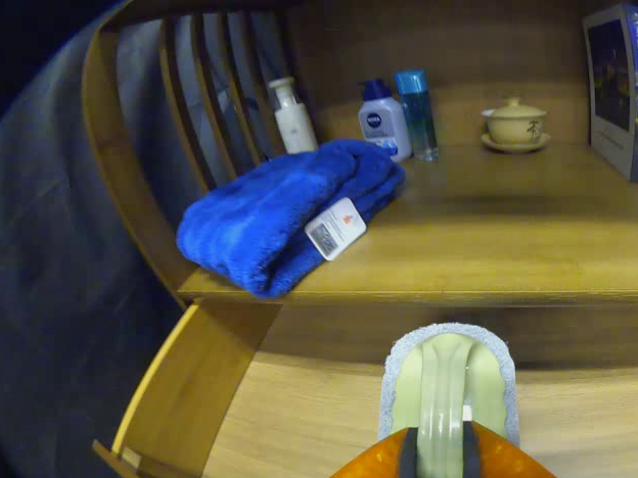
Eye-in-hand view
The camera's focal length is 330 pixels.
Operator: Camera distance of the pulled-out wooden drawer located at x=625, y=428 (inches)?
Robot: 5.1
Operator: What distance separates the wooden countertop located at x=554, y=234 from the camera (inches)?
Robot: 7.5
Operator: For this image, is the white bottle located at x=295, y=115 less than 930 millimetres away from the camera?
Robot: yes
